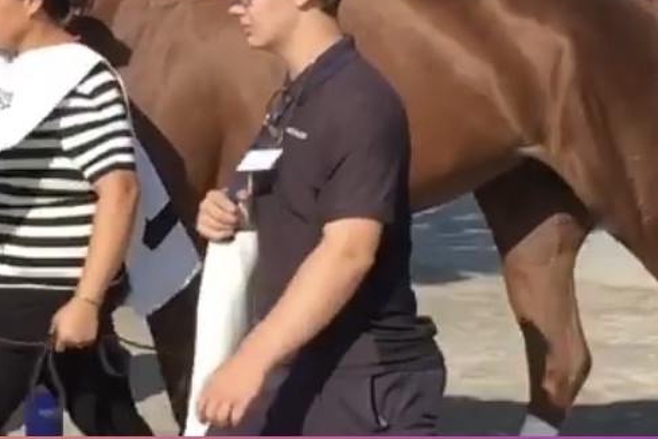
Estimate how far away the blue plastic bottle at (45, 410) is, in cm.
461.7
